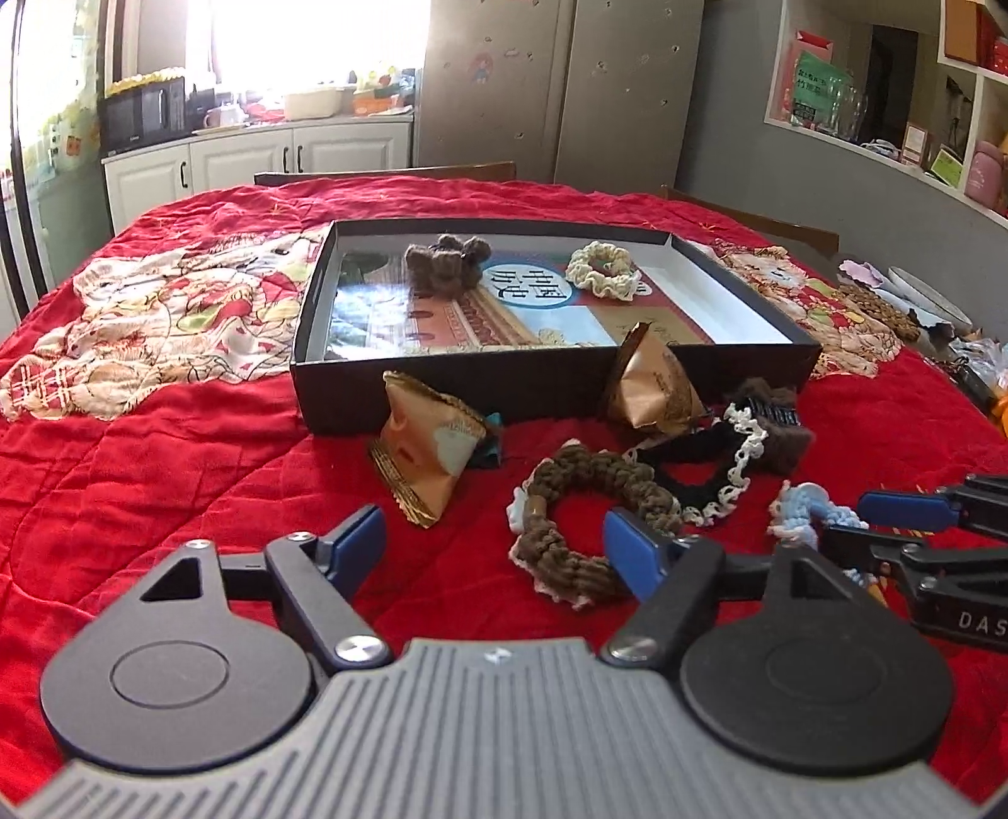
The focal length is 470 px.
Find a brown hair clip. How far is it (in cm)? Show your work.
Position in the image: (445, 259)
Edges: (405, 262), (481, 271)
Size in pixels = sqrt((481 - 405)^2 + (271 - 262)^2) = 77 px
Physical size: about 5.4 cm
Depth = focal length * physical size / size in pixels = 470 * 5.4 / 77 = 33.0 cm
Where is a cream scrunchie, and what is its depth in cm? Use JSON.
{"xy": [599, 265], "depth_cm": 37.4}
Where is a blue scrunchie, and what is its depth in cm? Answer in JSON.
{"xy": [807, 511], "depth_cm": 17.3}
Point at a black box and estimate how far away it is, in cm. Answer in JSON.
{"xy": [555, 385], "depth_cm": 22.3}
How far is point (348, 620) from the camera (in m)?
0.068
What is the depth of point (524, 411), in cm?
22.8
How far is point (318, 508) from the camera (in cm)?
17.6
